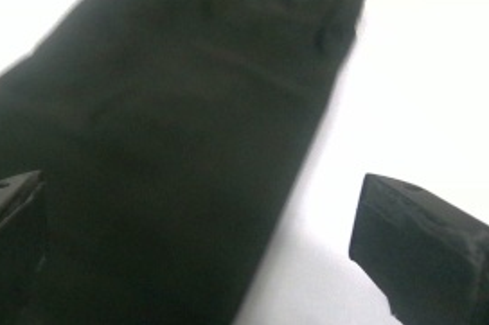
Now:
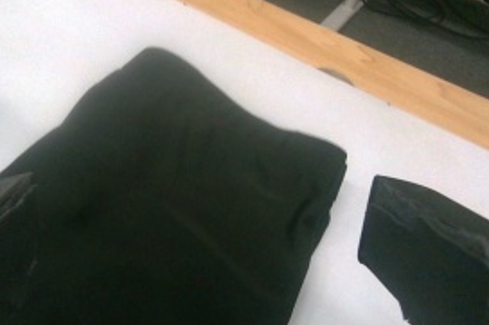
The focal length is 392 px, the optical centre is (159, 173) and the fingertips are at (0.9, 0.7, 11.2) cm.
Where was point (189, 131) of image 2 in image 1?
out of view
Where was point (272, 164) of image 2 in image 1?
out of view
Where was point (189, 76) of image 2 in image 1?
out of view
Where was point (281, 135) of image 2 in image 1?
out of view
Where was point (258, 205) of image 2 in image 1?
[286, 25]
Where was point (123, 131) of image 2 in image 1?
out of view
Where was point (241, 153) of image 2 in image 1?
out of view
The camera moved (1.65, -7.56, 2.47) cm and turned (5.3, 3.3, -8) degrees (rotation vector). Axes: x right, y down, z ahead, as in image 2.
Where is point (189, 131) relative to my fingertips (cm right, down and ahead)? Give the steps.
Match in image 1: out of view, so can't triangulate
Estimated depth ≈ 24.6 cm
Right of the camera = (x - centre x) * depth / focal length = (189 - 159) * 24.6 / 392 = 1.9 cm
Down from the camera = (y - centre y) * depth / focal length = (131 - 173) * 24.6 / 392 = -2.6 cm
Offset = (right, down, depth) - fingertips = (1.9, -2.6, 24.6) - (0.9, 0.7, 11.2) = (1.0, -3.3, 13.4) cm
Would closing now pinch that exact spot? no
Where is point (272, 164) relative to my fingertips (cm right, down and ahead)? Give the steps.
Match in image 1: out of view, so can't triangulate
Estimated depth ≈ 23.5 cm
Right of the camera = (x - centre x) * depth / focal length = (272 - 159) * 23.5 / 392 = 6.8 cm
Down from the camera = (y - centre y) * depth / focal length = (164 - 173) * 23.5 / 392 = -0.5 cm
Offset = (right, down, depth) - fingertips = (6.8, -0.5, 23.5) - (0.9, 0.7, 11.2) = (5.9, -1.2, 12.3) cm
Would closing now pinch that exact spot? no
